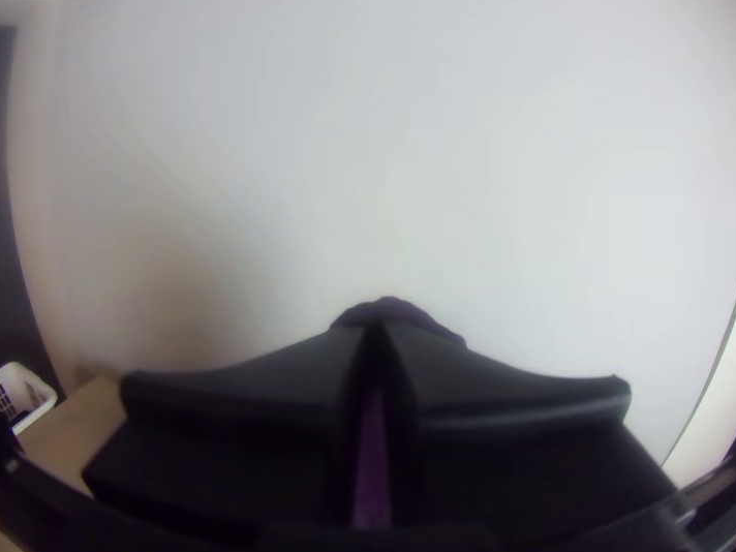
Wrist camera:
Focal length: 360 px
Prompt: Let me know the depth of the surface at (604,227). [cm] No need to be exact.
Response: 47

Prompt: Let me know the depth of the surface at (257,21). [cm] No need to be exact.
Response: 48

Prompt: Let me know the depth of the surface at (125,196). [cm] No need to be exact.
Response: 67

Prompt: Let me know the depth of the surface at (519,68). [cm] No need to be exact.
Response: 42

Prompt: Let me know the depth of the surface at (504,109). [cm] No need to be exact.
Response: 44

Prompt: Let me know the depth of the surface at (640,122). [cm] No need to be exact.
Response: 39

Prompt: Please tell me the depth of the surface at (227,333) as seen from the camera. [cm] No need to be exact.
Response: 71

